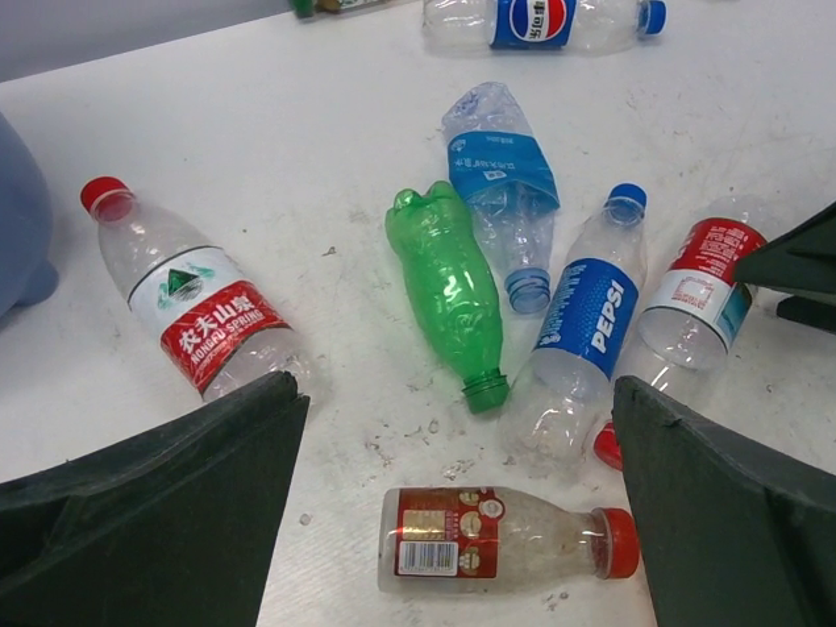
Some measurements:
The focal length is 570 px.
Q: Would the red cap at (618, 547) have a bigger row number than the green bottle at (428, 224) in an image array where row 0 is the top?
A: yes
Q: Filling the blank in 'the red cap at (618, 547) is to the ___ of the green bottle at (428, 224)', which word makes it true, left or right?
A: right
Q: Compared with the red cap at (618, 547), does the green bottle at (428, 224) have more room between it and the photo's bottom edge?
A: yes
